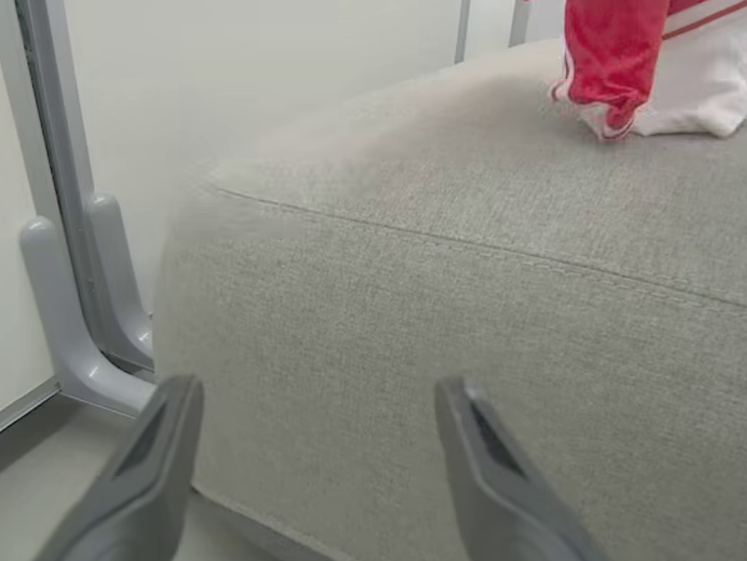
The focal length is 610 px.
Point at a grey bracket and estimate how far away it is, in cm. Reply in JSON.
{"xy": [96, 382], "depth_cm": 63.0}
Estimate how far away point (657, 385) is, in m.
0.25
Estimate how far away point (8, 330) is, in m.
0.56
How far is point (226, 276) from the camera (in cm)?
35.1
